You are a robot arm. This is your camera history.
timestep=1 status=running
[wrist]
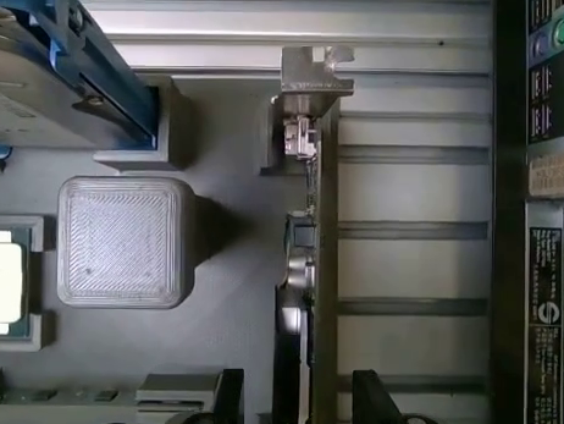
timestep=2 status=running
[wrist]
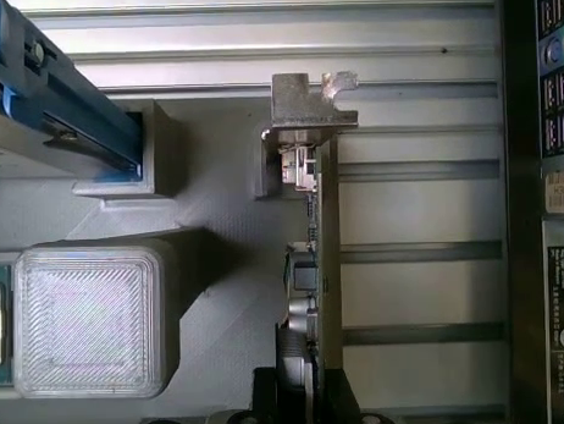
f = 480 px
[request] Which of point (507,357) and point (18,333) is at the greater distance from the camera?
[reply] Point (507,357).
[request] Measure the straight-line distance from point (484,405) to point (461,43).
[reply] 17.7 cm.
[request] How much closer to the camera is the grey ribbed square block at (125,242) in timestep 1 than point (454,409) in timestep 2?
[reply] 13.5 cm.
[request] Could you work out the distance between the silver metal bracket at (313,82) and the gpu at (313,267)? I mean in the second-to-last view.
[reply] 7.1 cm.
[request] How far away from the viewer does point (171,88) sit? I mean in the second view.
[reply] 23.3 cm.
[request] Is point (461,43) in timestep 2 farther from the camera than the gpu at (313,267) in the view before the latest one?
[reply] Yes.
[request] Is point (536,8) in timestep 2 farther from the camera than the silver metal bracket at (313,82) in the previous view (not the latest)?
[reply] Yes.
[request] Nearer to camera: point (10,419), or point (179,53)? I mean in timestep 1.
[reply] Point (10,419).
